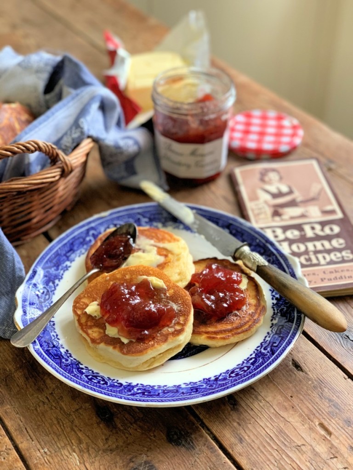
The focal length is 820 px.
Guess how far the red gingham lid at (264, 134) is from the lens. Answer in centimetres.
Estimated at 87.4 cm.
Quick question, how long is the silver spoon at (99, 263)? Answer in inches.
It's about 5.4 in long.
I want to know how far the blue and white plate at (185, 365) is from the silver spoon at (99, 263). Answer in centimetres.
11.9 cm or so.
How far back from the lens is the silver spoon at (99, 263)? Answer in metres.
That's 0.667 m.
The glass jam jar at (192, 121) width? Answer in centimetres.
My estimate is 7.3 cm.
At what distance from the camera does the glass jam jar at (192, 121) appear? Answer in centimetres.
Looks like 76.6 cm.
